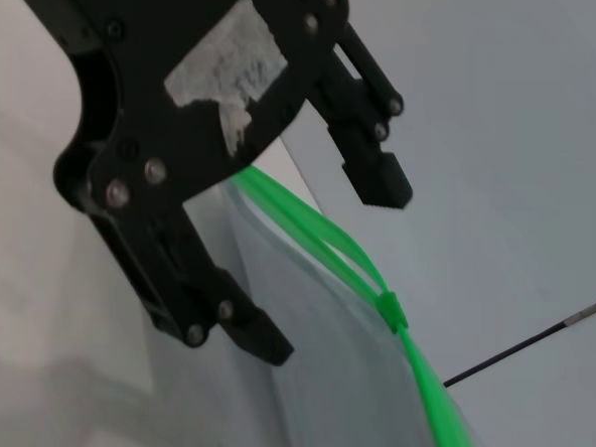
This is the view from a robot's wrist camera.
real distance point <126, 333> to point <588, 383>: 26.8 centimetres
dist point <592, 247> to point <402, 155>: 14.1 centimetres
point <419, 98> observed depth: 42.8 centimetres
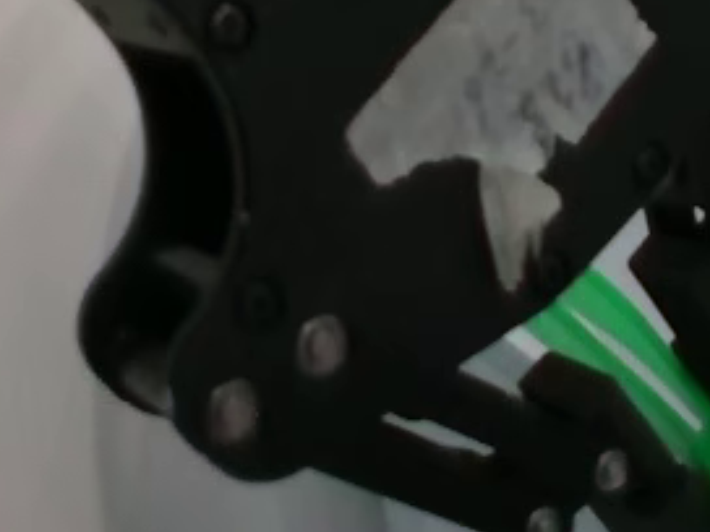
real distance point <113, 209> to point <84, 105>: 3.1 centimetres
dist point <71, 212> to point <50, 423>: 5.8 centimetres
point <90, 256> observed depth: 37.8 centimetres
